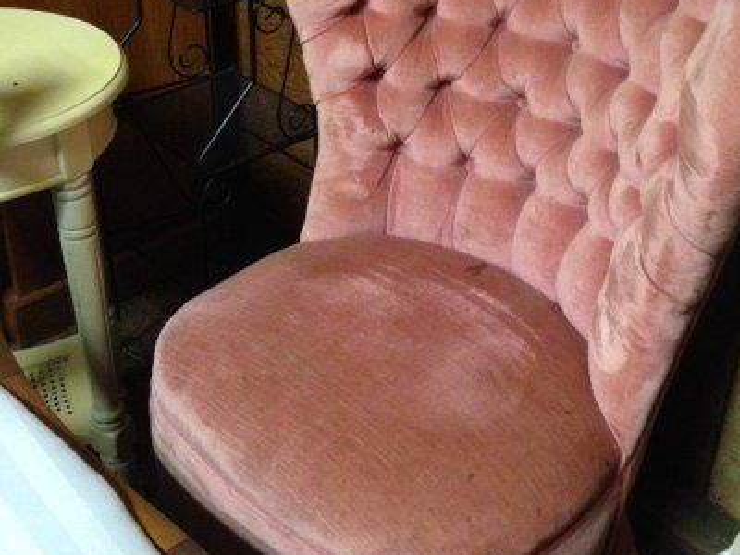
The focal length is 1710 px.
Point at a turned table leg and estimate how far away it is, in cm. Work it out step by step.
Location: (93, 317)
Opposite edges: (71, 180), (119, 472)
Apparent size = sqrt((119 - 71)^2 + (472 - 180)^2) = 296 px
Physical size: about 34.7 cm
Distance from the camera = focal length * physical size / apparent size = 1710 * 34.7 / 296 = 200.5 cm
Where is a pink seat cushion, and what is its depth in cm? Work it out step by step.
Location: (387, 407)
Opposite edges: (161, 345), (613, 470)
Apparent size = sqrt((613 - 161)^2 + (470 - 345)^2) = 469 px
Physical size: about 47.9 cm
Distance from the camera = focal length * physical size / apparent size = 1710 * 47.9 / 469 = 174.6 cm
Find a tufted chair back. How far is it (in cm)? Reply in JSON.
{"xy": [554, 63], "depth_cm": 188.8}
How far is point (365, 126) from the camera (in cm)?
197.4
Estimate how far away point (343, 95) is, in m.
1.97
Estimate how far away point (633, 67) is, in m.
1.79
